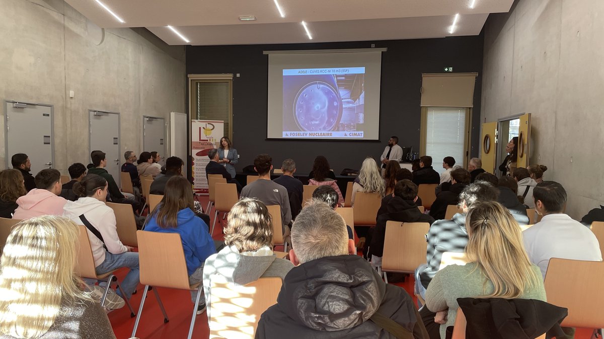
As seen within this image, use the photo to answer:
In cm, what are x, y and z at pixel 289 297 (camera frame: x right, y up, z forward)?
(-4, -36, 114)

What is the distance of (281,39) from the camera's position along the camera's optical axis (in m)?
9.56

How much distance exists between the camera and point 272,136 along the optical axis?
11.1 meters

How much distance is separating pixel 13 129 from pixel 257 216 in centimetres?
588

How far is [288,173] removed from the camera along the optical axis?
5.15 m

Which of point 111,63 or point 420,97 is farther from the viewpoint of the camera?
point 420,97

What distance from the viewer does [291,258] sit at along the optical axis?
146cm

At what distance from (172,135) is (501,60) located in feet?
25.8

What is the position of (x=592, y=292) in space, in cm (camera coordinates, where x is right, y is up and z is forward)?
(157, -66, 220)

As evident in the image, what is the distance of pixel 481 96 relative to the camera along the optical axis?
1003 cm

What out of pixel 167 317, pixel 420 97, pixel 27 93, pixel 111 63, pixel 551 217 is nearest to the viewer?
pixel 551 217

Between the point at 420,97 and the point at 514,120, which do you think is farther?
the point at 420,97

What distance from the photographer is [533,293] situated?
1593 mm

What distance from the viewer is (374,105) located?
1040 cm

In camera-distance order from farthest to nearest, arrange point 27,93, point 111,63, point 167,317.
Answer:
point 111,63 → point 27,93 → point 167,317

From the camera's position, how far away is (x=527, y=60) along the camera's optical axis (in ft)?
22.2

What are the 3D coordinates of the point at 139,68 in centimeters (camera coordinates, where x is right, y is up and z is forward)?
(-381, 236, 956)

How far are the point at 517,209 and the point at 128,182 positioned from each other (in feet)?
18.9

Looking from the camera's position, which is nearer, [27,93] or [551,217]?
[551,217]

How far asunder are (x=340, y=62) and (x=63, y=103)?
6315 millimetres

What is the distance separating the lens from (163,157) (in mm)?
10789

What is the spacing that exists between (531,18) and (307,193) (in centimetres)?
478

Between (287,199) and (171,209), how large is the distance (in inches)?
67.5
